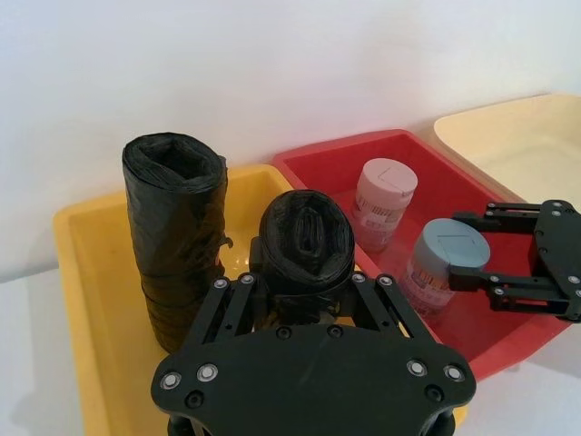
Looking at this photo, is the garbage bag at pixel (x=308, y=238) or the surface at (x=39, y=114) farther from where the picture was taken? surface at (x=39, y=114)
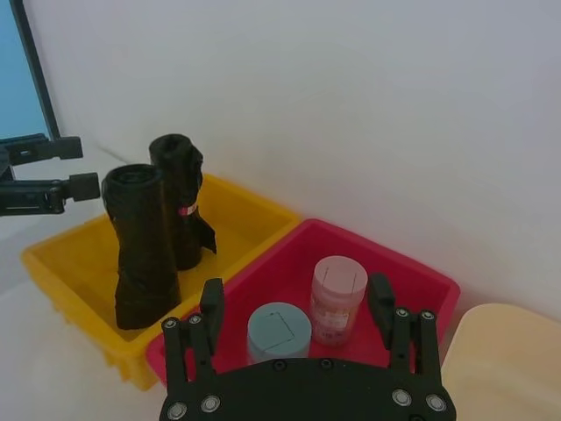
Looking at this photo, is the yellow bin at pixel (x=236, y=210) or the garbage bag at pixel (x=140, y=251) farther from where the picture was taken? yellow bin
